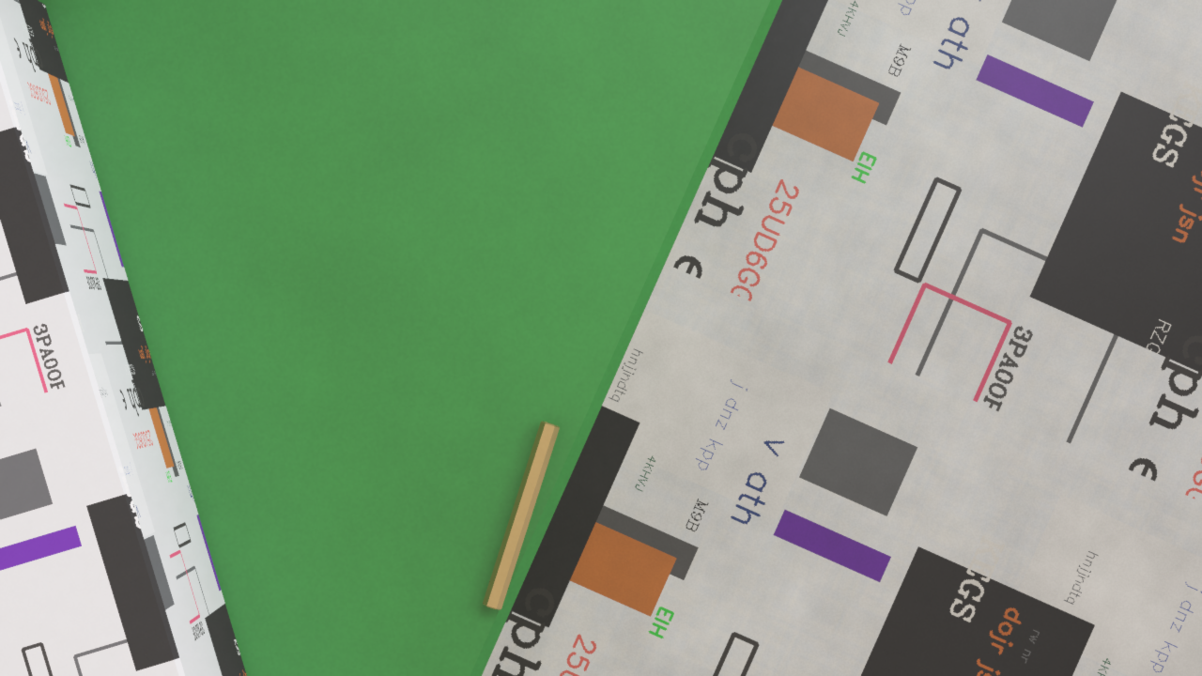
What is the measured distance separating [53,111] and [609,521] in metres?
0.76

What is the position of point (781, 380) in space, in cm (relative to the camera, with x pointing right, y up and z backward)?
(8.4, -2.0, -118.6)

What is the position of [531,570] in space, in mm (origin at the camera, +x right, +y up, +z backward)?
(-32, -108, -1187)

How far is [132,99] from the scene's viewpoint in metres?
0.47

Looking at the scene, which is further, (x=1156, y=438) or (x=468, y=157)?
(x=1156, y=438)

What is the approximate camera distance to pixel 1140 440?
46.71 inches

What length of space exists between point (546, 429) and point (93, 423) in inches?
3.54

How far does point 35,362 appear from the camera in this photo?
411 mm

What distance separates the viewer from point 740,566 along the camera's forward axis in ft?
3.89

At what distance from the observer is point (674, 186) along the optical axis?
0.47 metres

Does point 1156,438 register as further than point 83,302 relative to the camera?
Yes

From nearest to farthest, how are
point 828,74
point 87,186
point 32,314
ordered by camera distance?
point 32,314, point 87,186, point 828,74

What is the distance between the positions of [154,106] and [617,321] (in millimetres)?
94

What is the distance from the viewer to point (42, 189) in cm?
41.4

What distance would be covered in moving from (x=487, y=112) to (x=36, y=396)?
4.08 inches

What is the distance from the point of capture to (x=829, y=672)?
46.72 inches

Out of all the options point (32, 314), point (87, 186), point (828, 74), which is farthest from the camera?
point (828, 74)

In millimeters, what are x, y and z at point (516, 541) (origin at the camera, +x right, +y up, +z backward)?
(-15, -37, -465)

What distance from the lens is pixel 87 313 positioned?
421 mm

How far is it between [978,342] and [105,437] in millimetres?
816

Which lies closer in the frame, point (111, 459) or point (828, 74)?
point (111, 459)

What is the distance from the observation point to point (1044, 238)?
46.69 inches

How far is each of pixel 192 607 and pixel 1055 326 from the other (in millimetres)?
804
